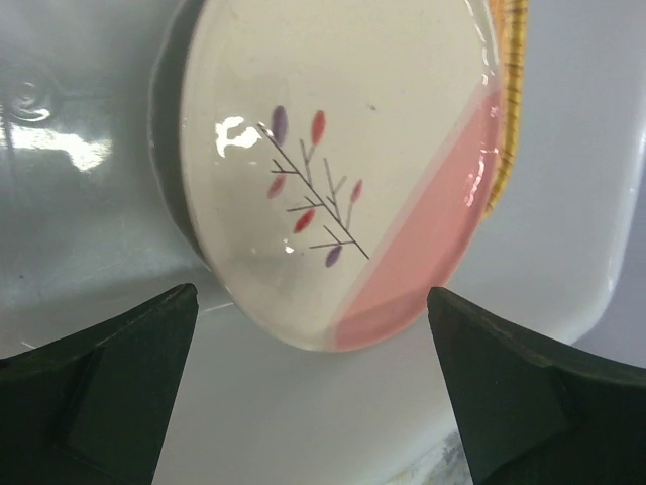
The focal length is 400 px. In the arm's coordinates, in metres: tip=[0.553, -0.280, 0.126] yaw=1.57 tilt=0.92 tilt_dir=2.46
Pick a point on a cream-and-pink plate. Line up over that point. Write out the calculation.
Cream-and-pink plate: at (333, 172)
Going straight down, the gripper lands at: (268, 276)
Offset right in the image ≈ 0.035 m
Offset up in the image ≈ 0.044 m
Image right, in the arm's axes = (cos(yaw), sin(yaw)) = (cos(1.57), sin(1.57)) = (0.001, 1.000)
Image up, in the arm's axes = (-sin(yaw), cos(yaw)) = (-1.000, 0.001)
Move = offset right × image right + offset up × image up = 0.035 × (0.001, 1.000) + 0.044 × (-1.000, 0.001) = (-0.044, 0.035) m
Goal = tip + move = (0.553, -0.280) + (-0.044, 0.035) = (0.509, -0.245) m
Distance to move = √((-0.044)² + 0.035²) = 0.056 m
Lined up already (within 0.02 m)? 0.056 ≥ 0.02, so no
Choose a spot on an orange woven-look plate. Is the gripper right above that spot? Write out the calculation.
Orange woven-look plate: at (512, 101)
Going straight down, the gripper lands at: (268, 276)
Offset right in the image ≈ 0.187 m
Offset up in the image ≈ 0.089 m
Image right, in the arm's axes = (cos(yaw), sin(yaw)) = (cos(1.57), sin(1.57)) = (0.001, 1.000)
Image up, in the arm's axes = (-sin(yaw), cos(yaw)) = (-1.000, 0.001)
Move = offset right × image right + offset up × image up = 0.187 × (0.001, 1.000) + 0.089 × (-1.000, 0.001) = (-0.089, 0.187) m
Goal = tip + move = (0.553, -0.280) + (-0.089, 0.187) = (0.464, -0.093) m
Distance to move = √((-0.089)² + 0.187²) = 0.207 m
Lined up (within 0.02 m)? 0.207 ≥ 0.02, so no
